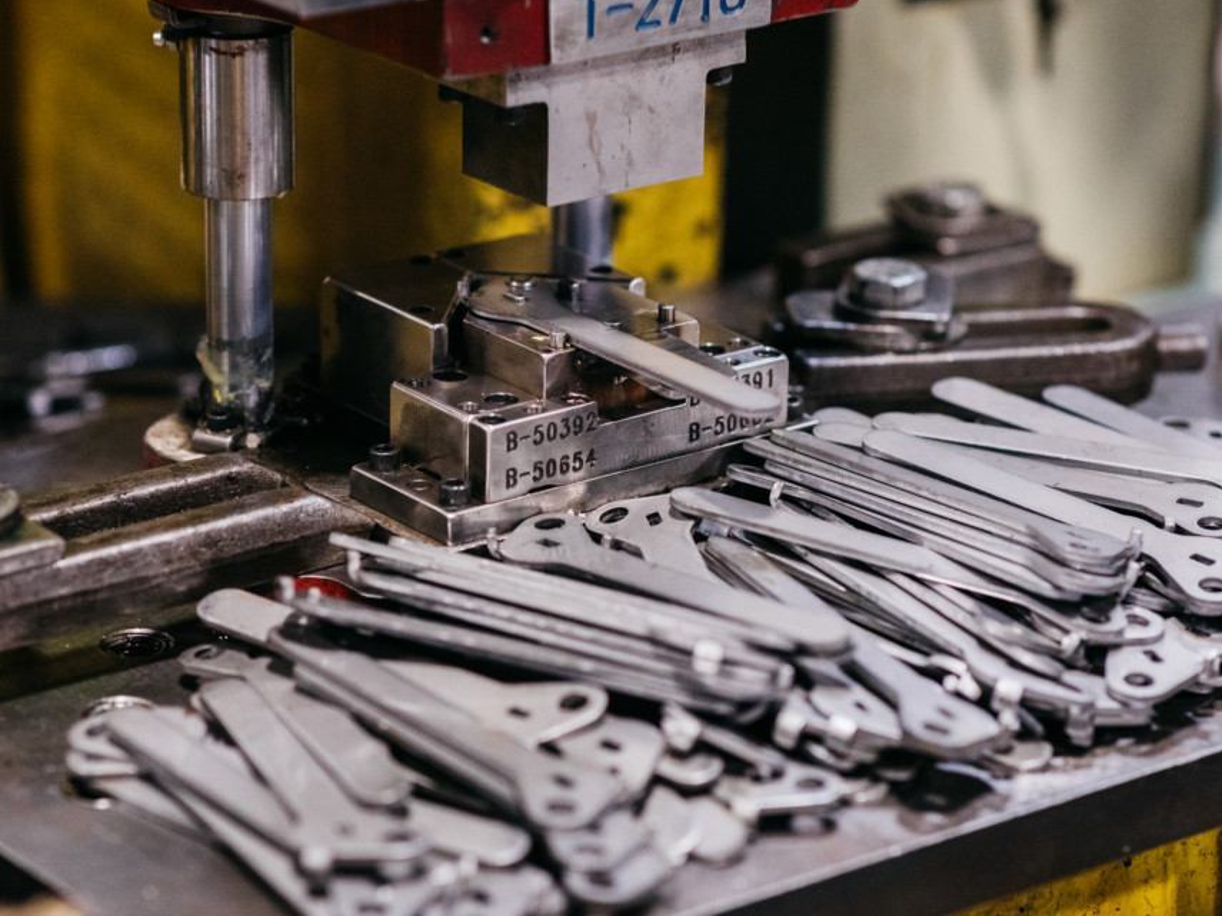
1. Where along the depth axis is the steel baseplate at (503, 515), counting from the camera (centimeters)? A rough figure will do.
104 cm
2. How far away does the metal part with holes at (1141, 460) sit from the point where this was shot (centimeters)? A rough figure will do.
109 cm
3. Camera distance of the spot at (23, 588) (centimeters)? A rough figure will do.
99 cm
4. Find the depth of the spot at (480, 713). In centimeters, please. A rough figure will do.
95 cm
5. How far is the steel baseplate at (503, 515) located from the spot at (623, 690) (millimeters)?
106 mm
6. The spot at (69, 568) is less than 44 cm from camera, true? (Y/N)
N
